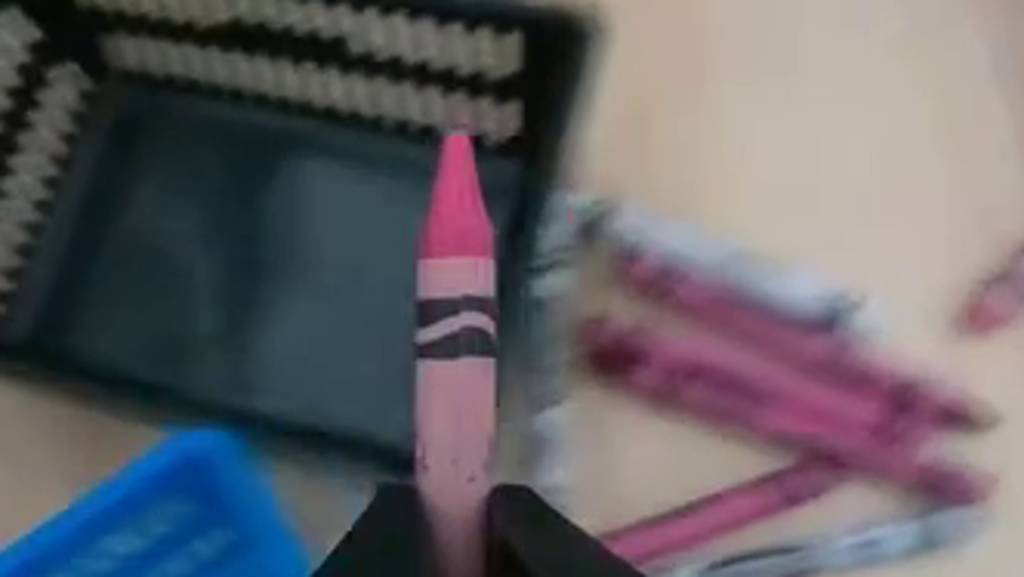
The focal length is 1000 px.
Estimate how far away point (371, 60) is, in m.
0.248
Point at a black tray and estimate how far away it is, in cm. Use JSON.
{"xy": [140, 236], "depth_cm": 27.6}
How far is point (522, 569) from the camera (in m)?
0.086
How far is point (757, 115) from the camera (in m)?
0.258
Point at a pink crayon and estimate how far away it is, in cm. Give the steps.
Pixel: (633, 359)
Opposite edges: (584, 338), (966, 502)
Apparent size = √((966 − 584)² + (502 − 338)²) = 416 px
Real size ≈ 9.2 cm
Distance = focal length × real size / apparent size = 1000 × 9.2 / 416 = 22.1 cm
